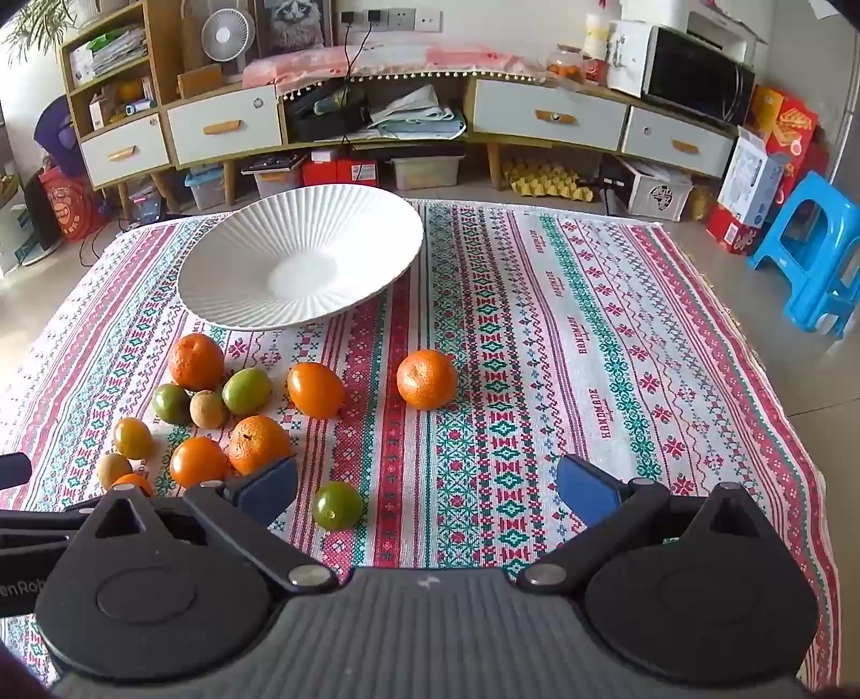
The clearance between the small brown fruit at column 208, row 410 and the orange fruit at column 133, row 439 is 1.3 in.
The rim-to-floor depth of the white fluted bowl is 1.4 in.
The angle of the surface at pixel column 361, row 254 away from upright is 65°.
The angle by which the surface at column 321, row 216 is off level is 27°.
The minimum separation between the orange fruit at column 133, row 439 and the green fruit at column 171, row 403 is 0.5 in.
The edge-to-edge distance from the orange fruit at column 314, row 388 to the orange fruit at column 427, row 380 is 1.3 in.
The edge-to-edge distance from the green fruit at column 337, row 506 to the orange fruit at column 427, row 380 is 2.5 in.
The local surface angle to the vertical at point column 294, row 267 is 87°.
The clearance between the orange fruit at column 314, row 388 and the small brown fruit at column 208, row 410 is 1.8 in.
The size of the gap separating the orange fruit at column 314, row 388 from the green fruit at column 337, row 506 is 1.8 in.
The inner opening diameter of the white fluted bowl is 7.6 in.
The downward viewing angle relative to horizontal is 48°.
